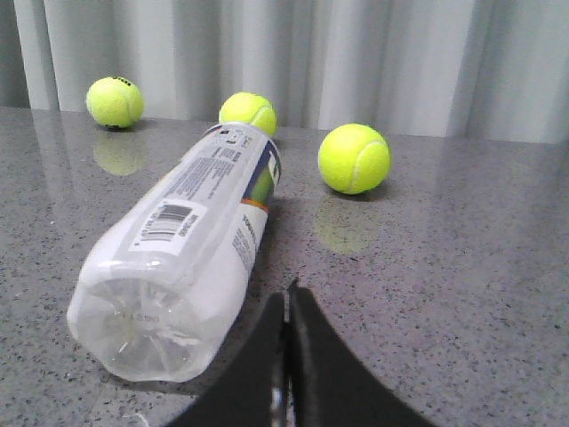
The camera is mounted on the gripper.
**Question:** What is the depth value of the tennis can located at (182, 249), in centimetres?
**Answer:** That's 18.3 cm.

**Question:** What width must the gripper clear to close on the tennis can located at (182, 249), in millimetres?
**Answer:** Roughly 67 mm.

